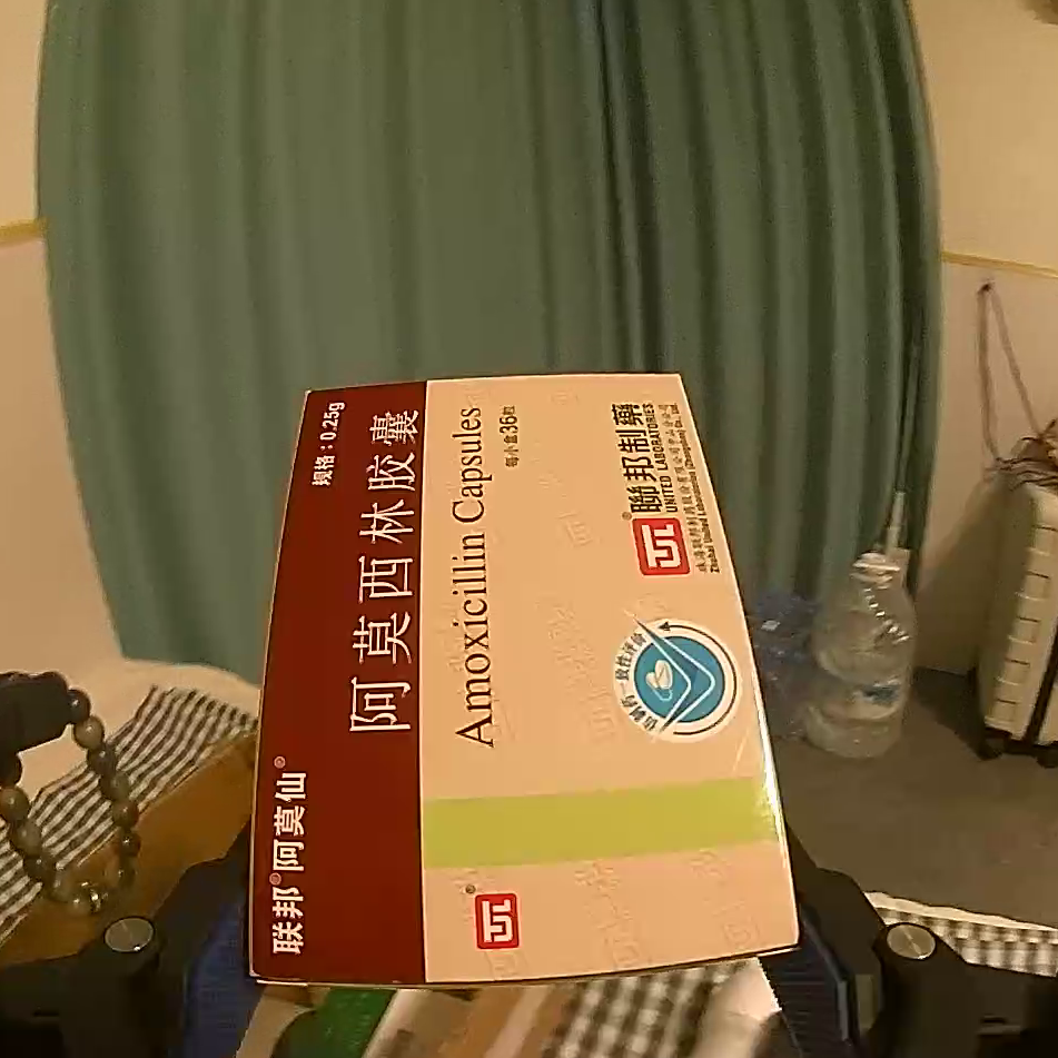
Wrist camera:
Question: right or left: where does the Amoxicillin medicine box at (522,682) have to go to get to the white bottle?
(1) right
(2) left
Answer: (1) right

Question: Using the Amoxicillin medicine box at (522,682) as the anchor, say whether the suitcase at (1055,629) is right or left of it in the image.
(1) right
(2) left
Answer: (1) right

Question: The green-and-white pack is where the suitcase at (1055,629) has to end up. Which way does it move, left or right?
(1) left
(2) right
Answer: (1) left

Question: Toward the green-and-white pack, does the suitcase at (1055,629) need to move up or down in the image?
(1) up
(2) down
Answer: (2) down

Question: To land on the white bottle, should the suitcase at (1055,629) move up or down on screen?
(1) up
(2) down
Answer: (2) down

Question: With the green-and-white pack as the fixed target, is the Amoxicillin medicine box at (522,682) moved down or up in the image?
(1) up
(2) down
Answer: (2) down

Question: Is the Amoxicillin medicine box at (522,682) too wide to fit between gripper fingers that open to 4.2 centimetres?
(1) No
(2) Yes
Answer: (2) Yes

